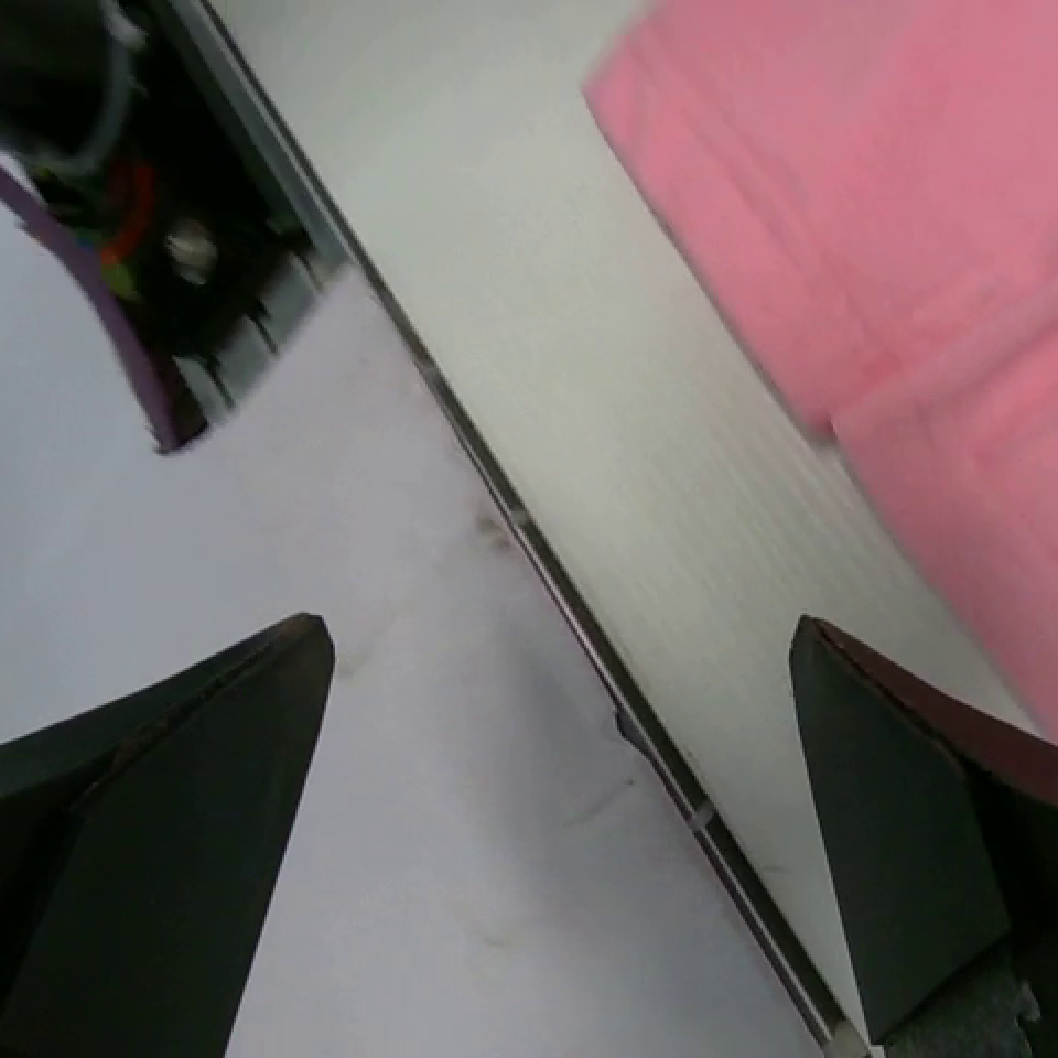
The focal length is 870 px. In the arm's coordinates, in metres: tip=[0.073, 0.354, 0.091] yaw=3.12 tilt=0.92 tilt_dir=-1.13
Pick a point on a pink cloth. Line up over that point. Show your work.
Pink cloth: pixel (995, 230)
Going straight down, the gripper lands at: (724, 584)
Offset right in the image ≈ 0.058 m
Offset up in the image ≈ 0.078 m
Image right, in the arm's axes = (cos(yaw), sin(yaw)) = (cos(3.12), sin(3.12)) = (-1.000, 0.022)
Image up, in the arm's axes = (-sin(yaw), cos(yaw)) = (-0.022, -1.000)
Move = offset right · image right + offset up · image up = 0.058 · (-1.000, 0.022) + 0.078 · (-0.022, -1.000) = (-0.060, -0.077) m
Target = tip + move = (0.073, 0.354) + (-0.060, -0.077) = (0.013, 0.277) m
Length of the move = √((-0.060)² + (-0.077)²) = 0.098 m
Lined up to begin with (within 0.02 m)? 0.098 ≥ 0.02, so no
